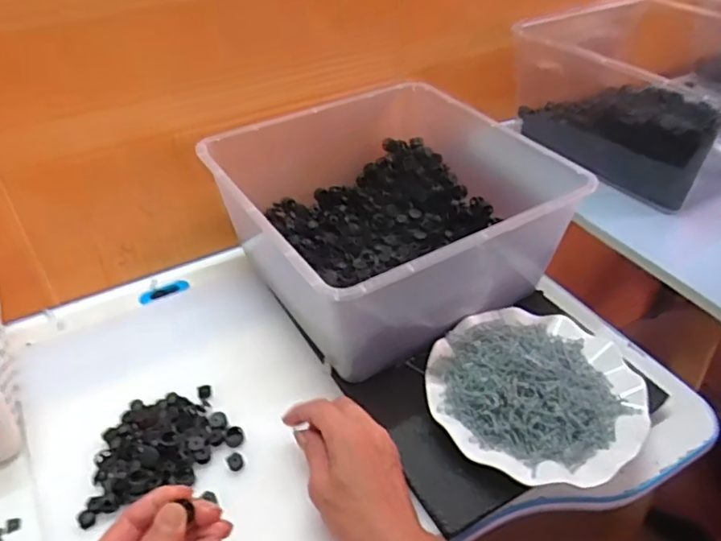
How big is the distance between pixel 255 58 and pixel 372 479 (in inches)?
18.52

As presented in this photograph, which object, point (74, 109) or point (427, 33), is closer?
point (74, 109)

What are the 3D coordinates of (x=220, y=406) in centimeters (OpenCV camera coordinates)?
(-12.9, 12.5, 54.3)

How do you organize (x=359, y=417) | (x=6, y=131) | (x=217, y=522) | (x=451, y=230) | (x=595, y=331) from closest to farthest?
(x=217, y=522), (x=359, y=417), (x=6, y=131), (x=595, y=331), (x=451, y=230)

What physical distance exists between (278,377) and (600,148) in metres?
0.480

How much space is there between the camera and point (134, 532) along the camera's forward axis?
395mm

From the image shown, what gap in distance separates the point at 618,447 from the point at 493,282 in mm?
203

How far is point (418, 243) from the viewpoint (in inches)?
27.15

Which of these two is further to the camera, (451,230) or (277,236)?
(451,230)

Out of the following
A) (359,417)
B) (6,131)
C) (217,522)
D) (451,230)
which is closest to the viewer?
(217,522)

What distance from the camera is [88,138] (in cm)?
59.9

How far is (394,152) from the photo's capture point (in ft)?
2.489

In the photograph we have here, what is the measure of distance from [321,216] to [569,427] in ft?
1.249

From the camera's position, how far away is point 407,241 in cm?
69.8

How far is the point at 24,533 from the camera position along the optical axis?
1.537 feet

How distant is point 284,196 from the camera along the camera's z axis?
71.2 centimetres

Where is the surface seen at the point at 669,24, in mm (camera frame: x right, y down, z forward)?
(512, -408, 983)

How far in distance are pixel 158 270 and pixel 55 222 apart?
0.128 m

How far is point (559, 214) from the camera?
0.588m

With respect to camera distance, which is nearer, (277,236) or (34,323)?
(277,236)

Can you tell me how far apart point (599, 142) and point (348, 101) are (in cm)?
31.2

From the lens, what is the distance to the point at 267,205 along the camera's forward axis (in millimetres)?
703

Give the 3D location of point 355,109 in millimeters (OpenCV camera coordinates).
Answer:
(-6, -195, 714)
